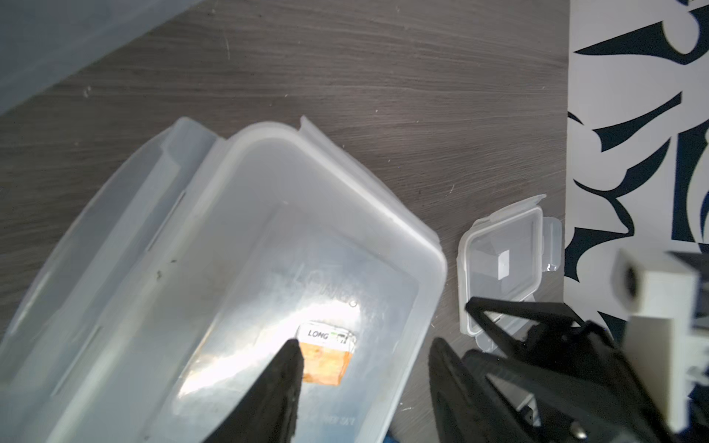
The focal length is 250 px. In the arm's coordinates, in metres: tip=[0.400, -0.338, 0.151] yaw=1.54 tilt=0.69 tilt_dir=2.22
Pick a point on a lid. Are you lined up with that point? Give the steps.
Lid: pixel (506, 256)
Where the gripper would land if lowered vertically: (276, 272)
Offset right in the picture: about 0.343 m
Offset up in the picture: about -0.027 m (measured in the arm's xy plane; from this camera angle, the point appears above the landing spot)
Picture right, in the arm's axes = (cos(yaw), sin(yaw)) = (cos(1.54), sin(1.54)) = (0.031, 1.000)
Picture up, in the arm's axes = (-sin(yaw), cos(yaw)) = (-1.000, 0.031)
Move = offset right * picture right + offset up * picture up = 0.343 * (0.031, 1.000) + (-0.027) * (-1.000, 0.031) = (0.038, 0.342) m
Goal = tip + move = (0.400, -0.338) + (0.038, 0.342) = (0.438, 0.004) m
Distance to move = sqrt(0.038^2 + 0.342^2) = 0.344 m
Lined up (within 0.02 m)? 0.344 >= 0.02, so no
